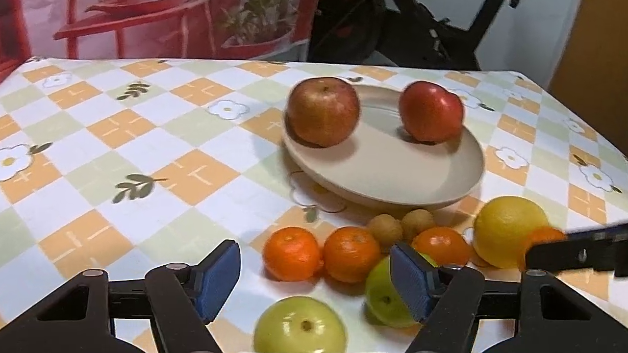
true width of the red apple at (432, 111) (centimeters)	7
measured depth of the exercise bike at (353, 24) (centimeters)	140
